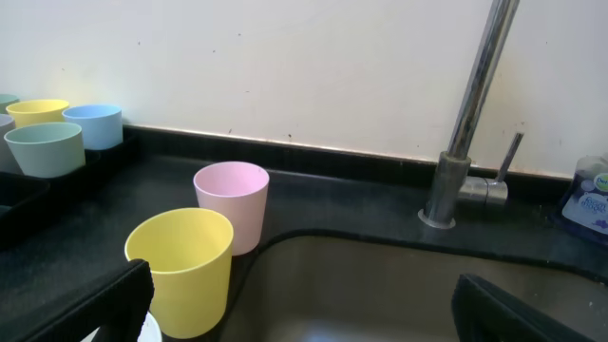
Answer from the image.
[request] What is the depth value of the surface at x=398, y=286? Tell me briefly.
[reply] Estimated at 13.7 in.
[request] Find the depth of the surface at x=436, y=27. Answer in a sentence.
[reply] It's roughly 16.2 in from the lens.
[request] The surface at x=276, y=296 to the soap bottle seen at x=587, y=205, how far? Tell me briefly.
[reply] Approximately 16.4 in.
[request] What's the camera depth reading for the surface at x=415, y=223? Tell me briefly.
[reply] 16.4 in from the camera.
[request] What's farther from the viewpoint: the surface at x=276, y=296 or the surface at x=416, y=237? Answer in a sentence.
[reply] I think the surface at x=416, y=237.
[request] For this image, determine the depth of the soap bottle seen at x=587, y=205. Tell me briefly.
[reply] Looks like 15.9 in.
